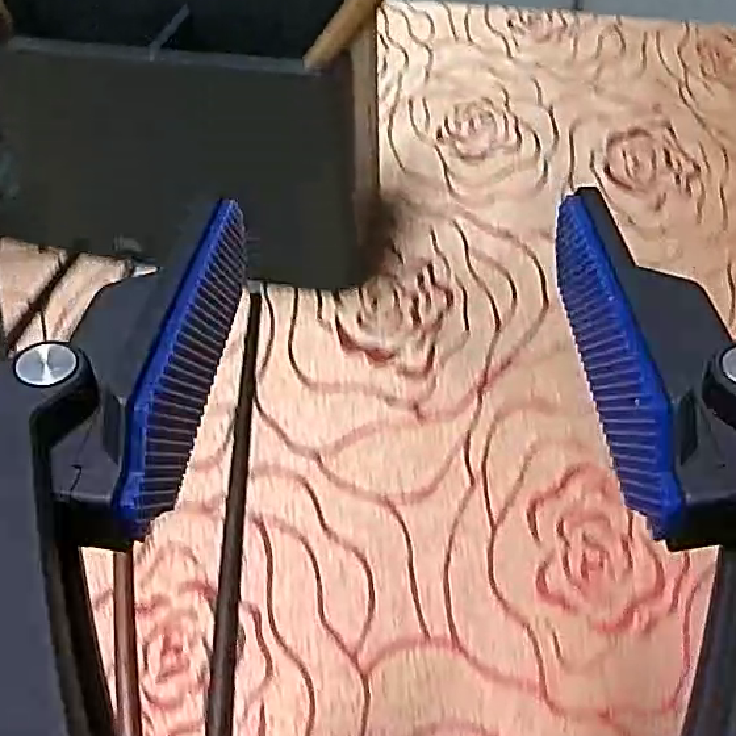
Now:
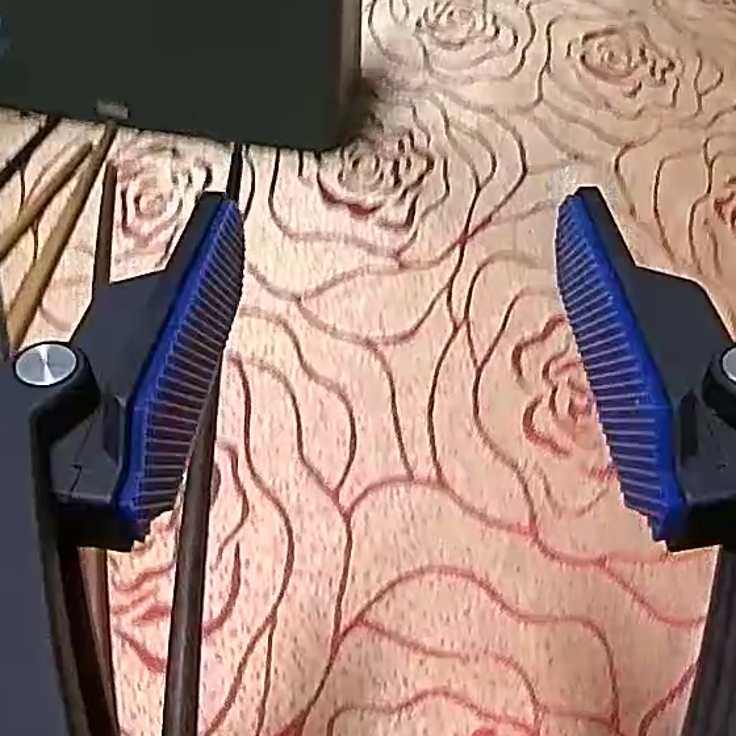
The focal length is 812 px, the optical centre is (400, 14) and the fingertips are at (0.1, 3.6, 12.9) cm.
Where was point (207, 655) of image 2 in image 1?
out of view
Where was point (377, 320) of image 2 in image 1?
[396, 476]
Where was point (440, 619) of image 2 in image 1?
out of view
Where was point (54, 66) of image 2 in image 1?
[69, 203]
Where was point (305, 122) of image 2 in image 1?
[323, 262]
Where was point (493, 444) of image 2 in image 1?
[506, 603]
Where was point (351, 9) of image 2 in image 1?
[365, 137]
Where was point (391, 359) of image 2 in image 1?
[408, 518]
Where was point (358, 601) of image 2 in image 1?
out of view
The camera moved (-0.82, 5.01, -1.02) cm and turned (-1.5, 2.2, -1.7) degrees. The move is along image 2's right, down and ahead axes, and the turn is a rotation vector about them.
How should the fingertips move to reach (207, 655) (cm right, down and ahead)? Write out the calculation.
In image 1: out of view, so can't triangulate
Depth by eye ≈ 15.1 cm
Right of the camera ≈ -4.8 cm
Down from the camera ≈ 16.0 cm
From the fingertips = (right, down, depth) - fingertips = (-4.8, 16.0, 15.1) - (0.1, 3.6, 12.9) = (-4.9, 12.4, 2.2) cm
If I closed now, would that point be between the fingertips? no
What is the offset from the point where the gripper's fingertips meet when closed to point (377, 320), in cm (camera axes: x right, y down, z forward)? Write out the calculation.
In image 1: (396, 476)
Lens distortion: too large to triangulate
Depth by eye ≈ 26.5 cm
Right of the camera ≈ -0.8 cm
Down from the camera ≈ 10.5 cm
From the fingertips = (right, down, depth) - fingertips = (-0.8, 10.5, 26.5) - (0.1, 3.6, 12.9) = (-0.9, 6.9, 13.6) cm
If I closed now, would that point be between the fingertips? no
